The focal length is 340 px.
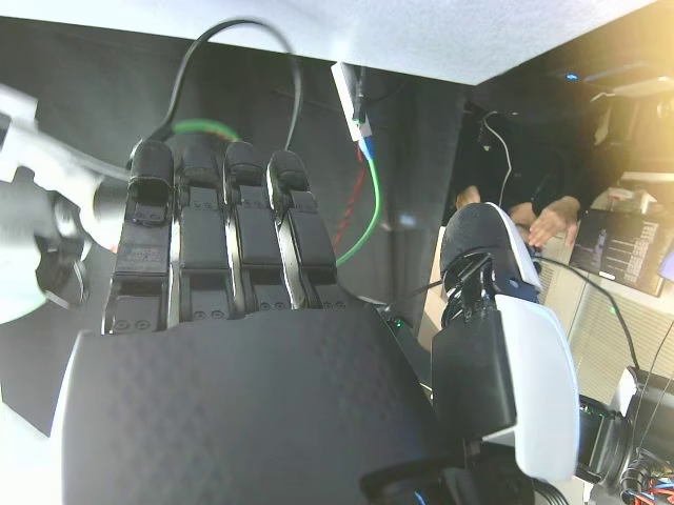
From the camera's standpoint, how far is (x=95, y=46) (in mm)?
422

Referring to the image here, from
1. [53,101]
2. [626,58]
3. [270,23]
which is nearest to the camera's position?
[270,23]

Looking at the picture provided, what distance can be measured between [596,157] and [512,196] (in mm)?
270

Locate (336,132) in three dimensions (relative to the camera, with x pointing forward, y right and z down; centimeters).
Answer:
(66.5, -0.4, -27.8)

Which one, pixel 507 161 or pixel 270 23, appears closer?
pixel 270 23

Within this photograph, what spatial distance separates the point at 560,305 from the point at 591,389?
1.599ft

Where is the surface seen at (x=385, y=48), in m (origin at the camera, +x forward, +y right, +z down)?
(0.323, 0.046, -0.219)

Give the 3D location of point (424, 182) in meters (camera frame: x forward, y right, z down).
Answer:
(0.866, 0.223, -0.231)

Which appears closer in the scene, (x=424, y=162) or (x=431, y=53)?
(x=431, y=53)

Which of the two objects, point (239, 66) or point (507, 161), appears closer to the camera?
point (239, 66)

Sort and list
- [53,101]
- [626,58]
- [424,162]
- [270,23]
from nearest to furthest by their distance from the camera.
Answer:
[270,23], [53,101], [626,58], [424,162]

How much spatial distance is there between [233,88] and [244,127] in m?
0.062

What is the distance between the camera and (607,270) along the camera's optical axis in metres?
1.559

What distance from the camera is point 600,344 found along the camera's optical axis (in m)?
1.763

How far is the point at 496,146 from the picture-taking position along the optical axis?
114.2 centimetres

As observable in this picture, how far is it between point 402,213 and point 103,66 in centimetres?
66.0

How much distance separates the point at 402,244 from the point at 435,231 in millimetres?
120

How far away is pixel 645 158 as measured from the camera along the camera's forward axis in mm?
1000

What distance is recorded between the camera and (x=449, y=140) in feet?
2.790

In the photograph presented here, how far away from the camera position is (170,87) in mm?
485

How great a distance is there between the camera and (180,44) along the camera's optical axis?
47.2cm

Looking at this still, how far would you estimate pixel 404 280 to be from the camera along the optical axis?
96.1cm
